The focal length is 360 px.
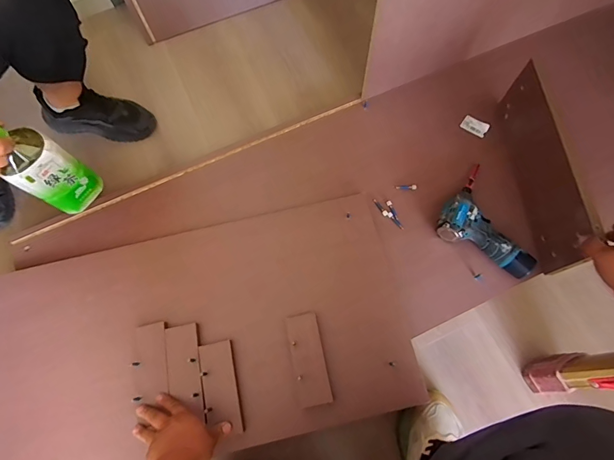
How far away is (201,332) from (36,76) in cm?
59.4

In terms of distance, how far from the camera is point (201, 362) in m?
0.681

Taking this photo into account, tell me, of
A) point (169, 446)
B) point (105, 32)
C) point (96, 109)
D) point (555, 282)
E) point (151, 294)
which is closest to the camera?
point (169, 446)

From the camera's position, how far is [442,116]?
0.897 meters

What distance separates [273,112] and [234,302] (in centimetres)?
58.7

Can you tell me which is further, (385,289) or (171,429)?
(385,289)

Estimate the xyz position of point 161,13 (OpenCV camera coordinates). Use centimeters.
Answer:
(-44.6, -66.3, 110.1)

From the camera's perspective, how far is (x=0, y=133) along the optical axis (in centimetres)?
52.0

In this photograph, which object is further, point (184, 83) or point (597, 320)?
point (184, 83)

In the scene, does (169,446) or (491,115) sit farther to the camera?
(491,115)

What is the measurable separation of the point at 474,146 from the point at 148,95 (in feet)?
3.032

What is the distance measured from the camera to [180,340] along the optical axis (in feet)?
2.286

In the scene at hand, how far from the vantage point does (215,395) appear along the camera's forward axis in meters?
0.660

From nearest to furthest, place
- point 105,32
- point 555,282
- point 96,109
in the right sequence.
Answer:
1. point 555,282
2. point 96,109
3. point 105,32

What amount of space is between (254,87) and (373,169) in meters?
0.484

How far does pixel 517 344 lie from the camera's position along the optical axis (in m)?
0.798

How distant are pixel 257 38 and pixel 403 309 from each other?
94.5 cm

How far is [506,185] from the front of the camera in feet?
2.762

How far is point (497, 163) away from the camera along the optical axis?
2.783ft

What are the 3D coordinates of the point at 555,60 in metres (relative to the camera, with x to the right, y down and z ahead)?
(0.760, -0.519, 1.099)

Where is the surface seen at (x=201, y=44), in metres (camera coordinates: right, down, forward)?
(-0.333, -0.587, 1.136)

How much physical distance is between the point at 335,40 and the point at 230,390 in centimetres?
103.1

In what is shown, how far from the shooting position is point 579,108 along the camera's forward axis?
3.609ft
